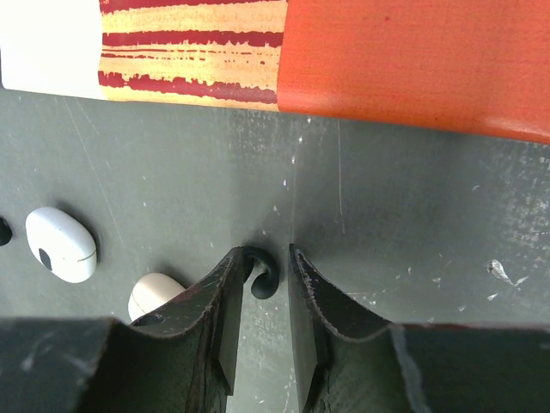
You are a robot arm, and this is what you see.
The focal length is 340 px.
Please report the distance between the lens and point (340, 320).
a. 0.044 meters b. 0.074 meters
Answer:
b. 0.074 meters
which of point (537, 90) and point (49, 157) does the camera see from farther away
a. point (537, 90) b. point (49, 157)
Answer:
b. point (49, 157)
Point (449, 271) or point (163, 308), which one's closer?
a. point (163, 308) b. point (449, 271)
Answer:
a. point (163, 308)
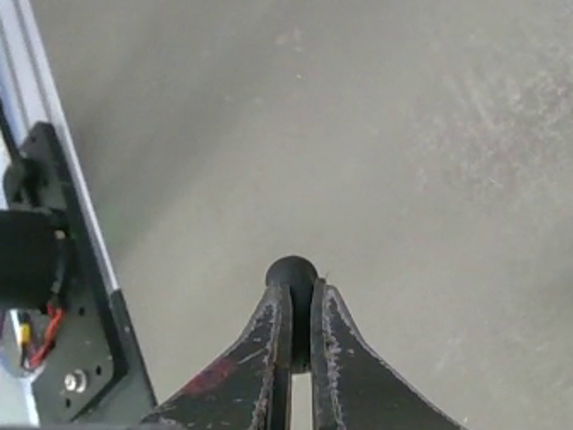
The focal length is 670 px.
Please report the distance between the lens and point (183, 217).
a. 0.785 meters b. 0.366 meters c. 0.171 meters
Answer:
b. 0.366 meters
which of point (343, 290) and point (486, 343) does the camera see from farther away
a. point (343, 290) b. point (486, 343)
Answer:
a. point (343, 290)
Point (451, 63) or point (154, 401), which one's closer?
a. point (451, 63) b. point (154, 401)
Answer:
a. point (451, 63)
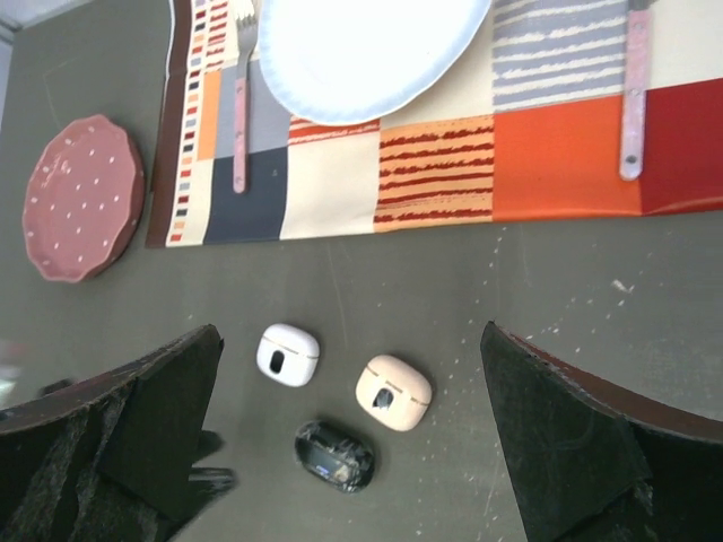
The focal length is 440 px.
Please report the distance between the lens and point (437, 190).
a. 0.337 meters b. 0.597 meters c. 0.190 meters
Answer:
a. 0.337 meters
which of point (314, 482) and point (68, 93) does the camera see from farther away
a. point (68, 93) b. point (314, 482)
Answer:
a. point (68, 93)
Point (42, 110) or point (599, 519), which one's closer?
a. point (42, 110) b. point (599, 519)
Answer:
b. point (599, 519)
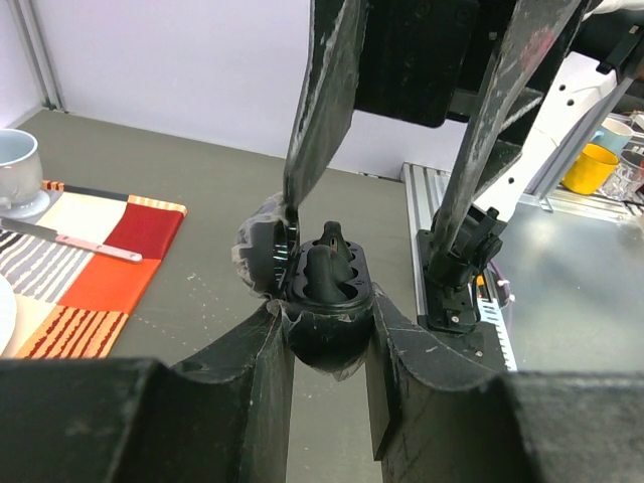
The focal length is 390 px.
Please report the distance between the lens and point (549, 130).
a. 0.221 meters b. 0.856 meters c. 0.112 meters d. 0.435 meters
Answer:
d. 0.435 meters
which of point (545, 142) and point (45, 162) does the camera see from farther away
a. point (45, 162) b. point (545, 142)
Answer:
a. point (45, 162)
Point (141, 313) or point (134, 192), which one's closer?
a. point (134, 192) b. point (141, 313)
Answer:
b. point (141, 313)
